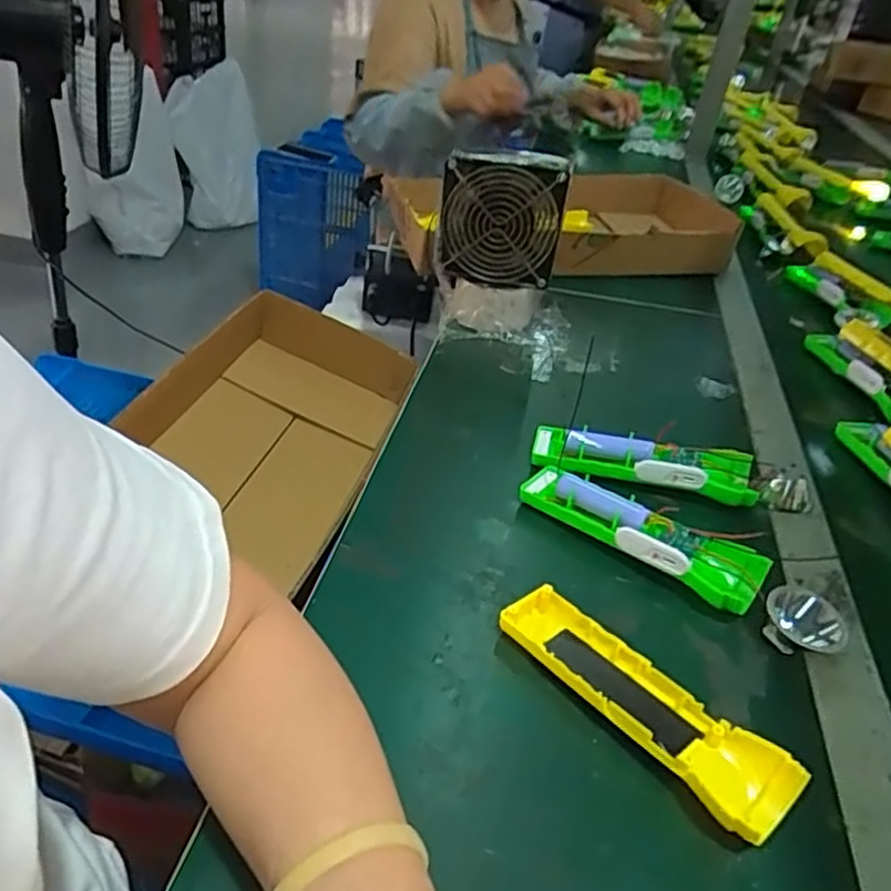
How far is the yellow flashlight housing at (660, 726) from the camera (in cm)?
38.7
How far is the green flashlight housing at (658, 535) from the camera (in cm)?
49.1
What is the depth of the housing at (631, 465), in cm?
55.4
